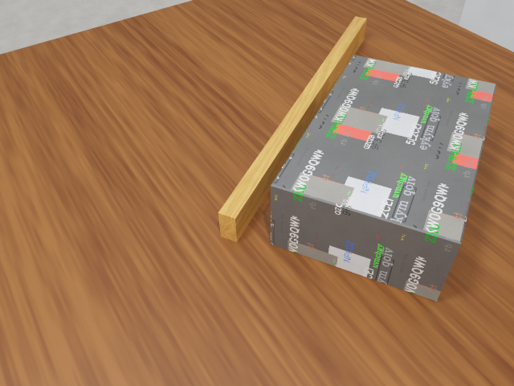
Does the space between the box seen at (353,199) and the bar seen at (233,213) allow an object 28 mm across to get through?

No.

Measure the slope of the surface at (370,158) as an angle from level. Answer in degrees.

0°.

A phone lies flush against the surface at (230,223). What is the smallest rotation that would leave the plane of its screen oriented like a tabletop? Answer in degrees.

90°.

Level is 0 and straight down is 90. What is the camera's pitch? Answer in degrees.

45°.

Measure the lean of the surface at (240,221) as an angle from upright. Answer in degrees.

0°.

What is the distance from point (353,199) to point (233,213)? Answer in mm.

68 mm.

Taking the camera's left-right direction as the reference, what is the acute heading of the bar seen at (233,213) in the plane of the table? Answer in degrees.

65°.

